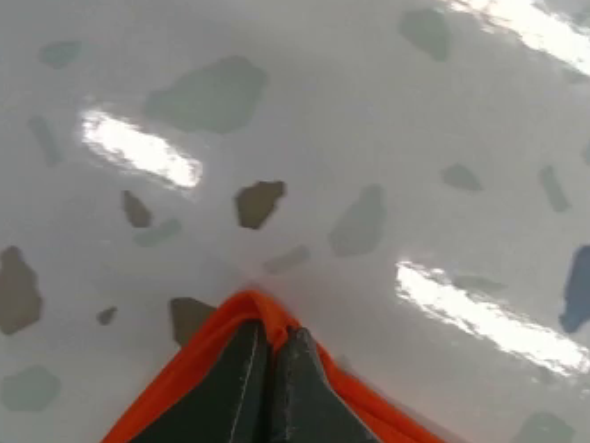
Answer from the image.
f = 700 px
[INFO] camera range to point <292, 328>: 5.6 inches
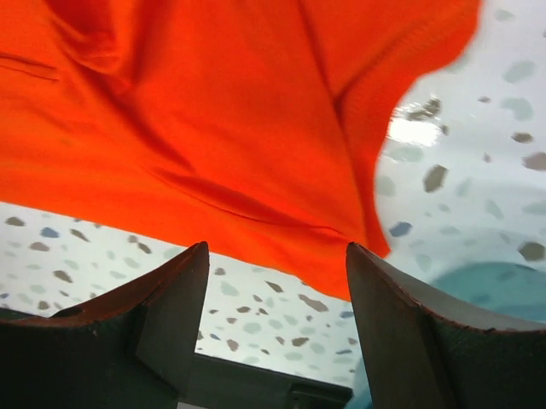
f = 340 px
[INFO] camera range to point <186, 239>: 10.9 inches
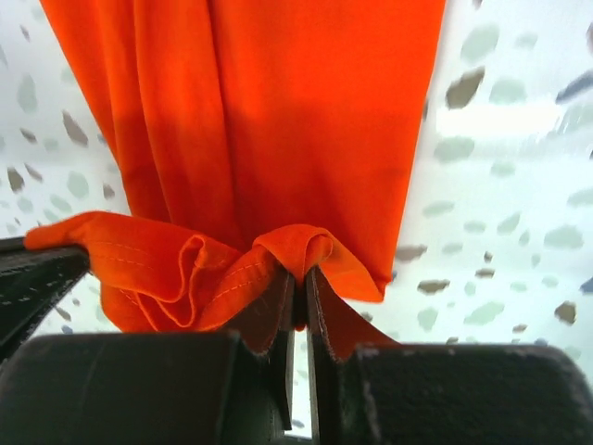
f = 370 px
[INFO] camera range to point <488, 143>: 6.9 inches
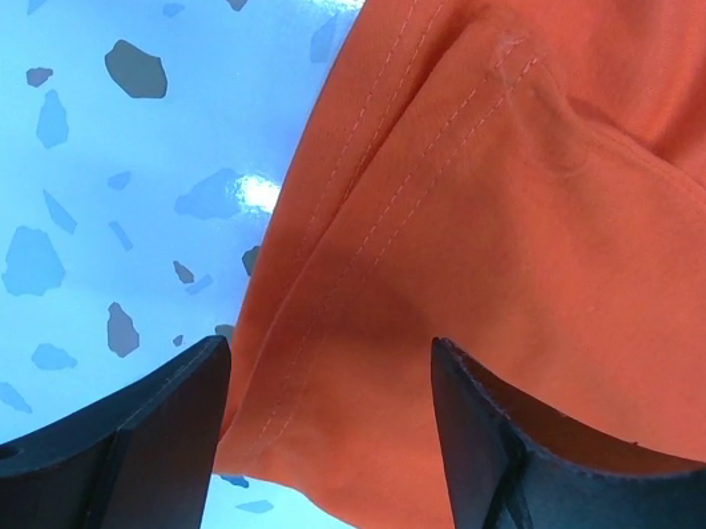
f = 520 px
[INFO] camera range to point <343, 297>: 6.3 inches
